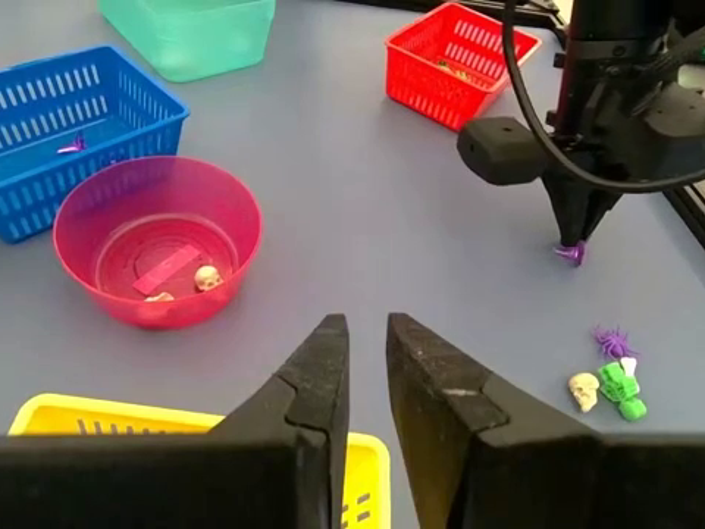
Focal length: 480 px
<question>What distance separates the spot at pixel 253,322 from the camera, in centimeters? No need to be exact.</question>
<answer>29 cm</answer>
<question>the depth at the spot at pixel 642,297, in centimeters? No need to be exact.</question>
<answer>38 cm</answer>
<question>What is the depth value of the spot at pixel 200,479, in centimeters? No need to be exact.</question>
<answer>3 cm</answer>
<question>depth from camera for the spot at pixel 583,397
Use centimeters. No need to be exact.</question>
<answer>30 cm</answer>
